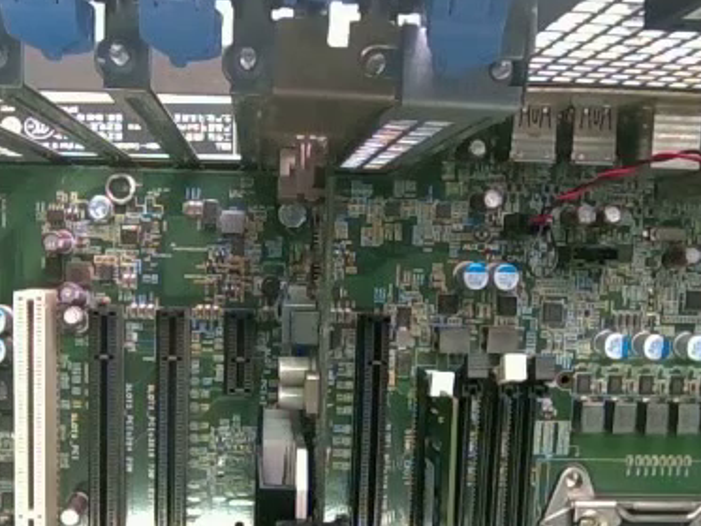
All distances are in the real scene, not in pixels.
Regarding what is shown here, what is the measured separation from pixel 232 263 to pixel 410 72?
11.8cm

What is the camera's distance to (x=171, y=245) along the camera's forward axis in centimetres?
22.5

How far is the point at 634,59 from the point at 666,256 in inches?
3.61

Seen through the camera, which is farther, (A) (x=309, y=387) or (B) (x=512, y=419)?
(B) (x=512, y=419)

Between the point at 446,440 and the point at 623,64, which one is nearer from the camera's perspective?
the point at 623,64

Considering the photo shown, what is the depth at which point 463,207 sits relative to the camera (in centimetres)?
23.5

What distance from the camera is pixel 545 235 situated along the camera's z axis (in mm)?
238

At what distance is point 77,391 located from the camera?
220mm

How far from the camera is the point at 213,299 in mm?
226

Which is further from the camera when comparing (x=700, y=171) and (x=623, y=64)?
(x=700, y=171)

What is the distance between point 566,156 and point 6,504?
201 millimetres

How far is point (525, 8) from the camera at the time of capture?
0.122 meters

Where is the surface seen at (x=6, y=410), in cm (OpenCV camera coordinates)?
(-10.6, 4.5, 21.6)

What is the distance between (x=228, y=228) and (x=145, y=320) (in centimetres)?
3.8

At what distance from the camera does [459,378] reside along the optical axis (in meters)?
0.226

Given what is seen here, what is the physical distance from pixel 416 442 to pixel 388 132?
118mm

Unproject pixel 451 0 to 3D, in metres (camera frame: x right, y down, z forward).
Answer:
(0.014, -0.037, 0.109)

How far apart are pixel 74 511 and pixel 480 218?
15.5 cm

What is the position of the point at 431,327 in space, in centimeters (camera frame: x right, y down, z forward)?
(2.5, 2.1, 23.4)

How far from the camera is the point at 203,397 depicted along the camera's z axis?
22.6 cm

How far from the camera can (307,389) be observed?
6.85 inches

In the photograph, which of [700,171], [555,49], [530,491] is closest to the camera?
[555,49]

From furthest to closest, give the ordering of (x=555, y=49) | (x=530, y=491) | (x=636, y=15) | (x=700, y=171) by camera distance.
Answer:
1. (x=530, y=491)
2. (x=700, y=171)
3. (x=555, y=49)
4. (x=636, y=15)
